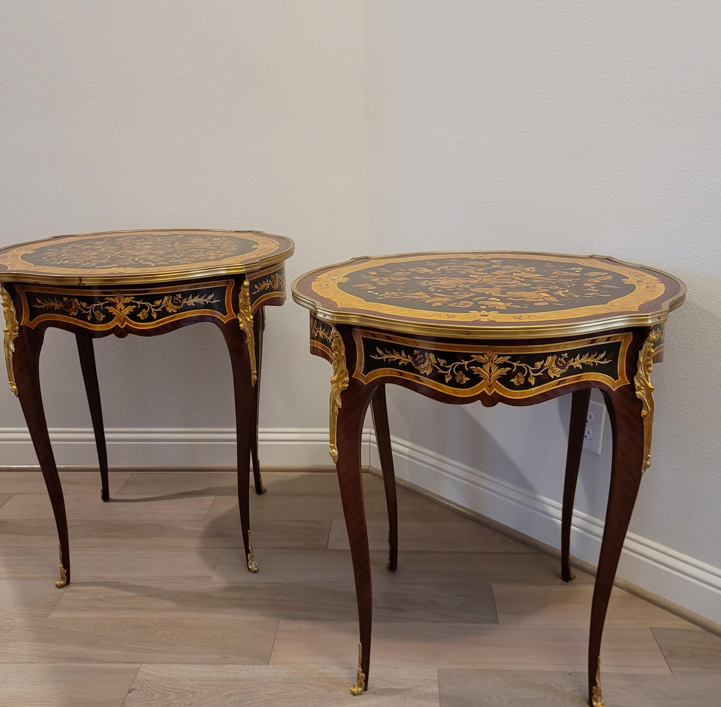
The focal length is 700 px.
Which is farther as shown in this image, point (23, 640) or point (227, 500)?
point (227, 500)

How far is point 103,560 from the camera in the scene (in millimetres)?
1967

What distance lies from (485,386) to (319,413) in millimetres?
1390

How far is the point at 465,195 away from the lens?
6.56 feet

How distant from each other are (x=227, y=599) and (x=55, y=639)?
399 millimetres

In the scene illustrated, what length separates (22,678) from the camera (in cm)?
151

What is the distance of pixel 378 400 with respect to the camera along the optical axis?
171 centimetres

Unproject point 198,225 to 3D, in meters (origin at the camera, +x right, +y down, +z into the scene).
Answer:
(-0.54, -0.43, 2.35)

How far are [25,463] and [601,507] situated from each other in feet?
6.53

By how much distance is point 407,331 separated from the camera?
1.15 metres

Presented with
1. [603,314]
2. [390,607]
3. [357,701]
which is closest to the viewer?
[603,314]

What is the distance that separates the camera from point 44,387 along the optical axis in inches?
98.6

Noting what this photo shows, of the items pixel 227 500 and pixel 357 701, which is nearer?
pixel 357 701

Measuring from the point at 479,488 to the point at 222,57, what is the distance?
5.12 ft

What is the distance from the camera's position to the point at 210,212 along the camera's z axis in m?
2.34

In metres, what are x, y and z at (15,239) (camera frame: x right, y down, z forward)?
(-1.16, -0.38, 2.37)

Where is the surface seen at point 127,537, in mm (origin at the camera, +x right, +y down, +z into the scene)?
(-690, 544, 2087)

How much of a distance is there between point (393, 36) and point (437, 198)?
505 mm

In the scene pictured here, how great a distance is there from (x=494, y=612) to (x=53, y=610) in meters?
1.08

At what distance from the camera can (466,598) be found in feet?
5.76

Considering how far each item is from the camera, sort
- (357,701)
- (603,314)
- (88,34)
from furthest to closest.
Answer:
(88,34) > (357,701) > (603,314)

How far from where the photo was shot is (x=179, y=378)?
248cm

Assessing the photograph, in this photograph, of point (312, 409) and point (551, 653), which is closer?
point (551, 653)
